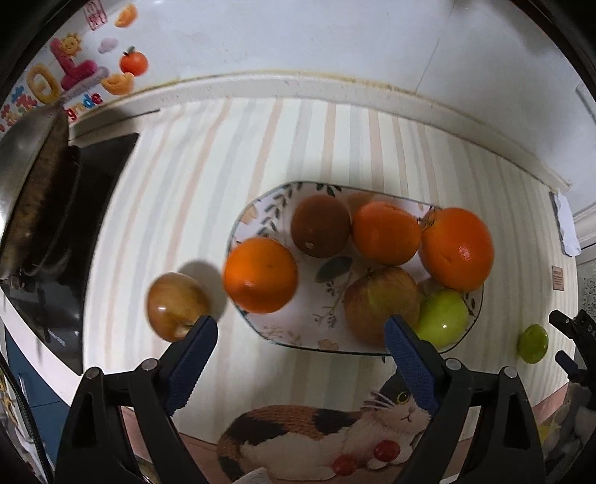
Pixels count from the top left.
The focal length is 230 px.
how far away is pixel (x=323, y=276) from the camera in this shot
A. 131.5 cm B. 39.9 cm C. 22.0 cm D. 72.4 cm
C
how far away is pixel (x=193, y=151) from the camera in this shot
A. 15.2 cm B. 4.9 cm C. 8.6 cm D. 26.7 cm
D
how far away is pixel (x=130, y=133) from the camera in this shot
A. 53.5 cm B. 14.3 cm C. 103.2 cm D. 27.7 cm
D
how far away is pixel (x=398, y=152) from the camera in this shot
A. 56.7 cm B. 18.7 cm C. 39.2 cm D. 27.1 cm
D
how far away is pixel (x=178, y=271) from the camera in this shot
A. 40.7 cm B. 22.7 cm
B
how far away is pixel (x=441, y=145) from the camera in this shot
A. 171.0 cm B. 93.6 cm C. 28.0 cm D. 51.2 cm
C
